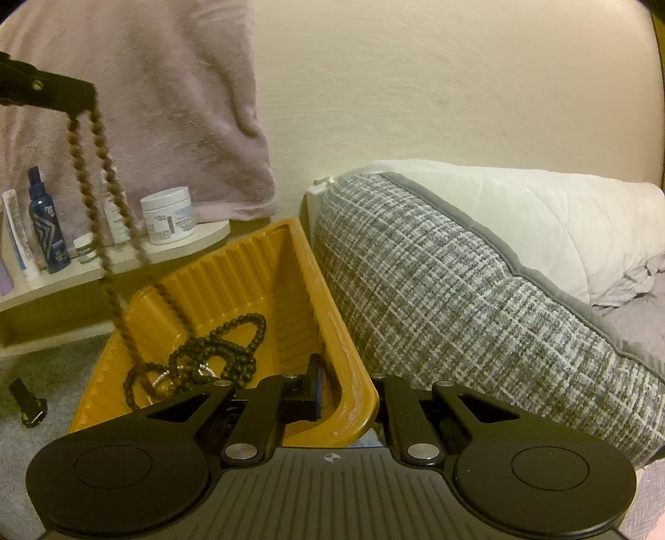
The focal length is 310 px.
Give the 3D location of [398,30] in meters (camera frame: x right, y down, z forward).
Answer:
(0.100, -0.406, 0.358)

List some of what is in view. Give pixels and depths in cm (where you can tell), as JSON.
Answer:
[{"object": "hanging pink towel", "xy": [145, 104], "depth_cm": 27.6}, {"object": "yellow tray", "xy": [258, 266], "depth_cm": 31.5}, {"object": "shelf", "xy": [124, 261], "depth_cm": 28.8}, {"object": "white jar", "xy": [168, 214], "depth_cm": 30.1}, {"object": "grey woven cushion", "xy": [477, 299], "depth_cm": 17.1}, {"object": "necklace", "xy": [97, 232]}]

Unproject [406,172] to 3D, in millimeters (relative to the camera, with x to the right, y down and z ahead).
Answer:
(84, -135, 339)

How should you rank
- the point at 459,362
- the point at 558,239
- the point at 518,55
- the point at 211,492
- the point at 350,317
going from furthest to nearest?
the point at 518,55, the point at 558,239, the point at 350,317, the point at 459,362, the point at 211,492

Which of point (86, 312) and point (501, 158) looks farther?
point (501, 158)

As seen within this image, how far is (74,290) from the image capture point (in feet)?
1.160

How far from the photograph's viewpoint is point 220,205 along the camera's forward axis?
0.368 m

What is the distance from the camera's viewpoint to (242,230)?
403 mm

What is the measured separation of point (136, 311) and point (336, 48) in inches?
17.05

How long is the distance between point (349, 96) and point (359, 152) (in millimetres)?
90

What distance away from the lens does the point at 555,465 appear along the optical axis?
43 millimetres

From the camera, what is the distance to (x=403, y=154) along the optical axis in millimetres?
462

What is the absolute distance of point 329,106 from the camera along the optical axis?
394 millimetres

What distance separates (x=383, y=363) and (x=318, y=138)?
0.343 m

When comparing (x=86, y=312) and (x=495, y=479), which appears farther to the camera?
(x=86, y=312)

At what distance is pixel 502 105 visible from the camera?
0.466 metres

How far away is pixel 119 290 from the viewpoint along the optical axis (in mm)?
316

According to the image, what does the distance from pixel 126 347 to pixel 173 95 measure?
0.945ft
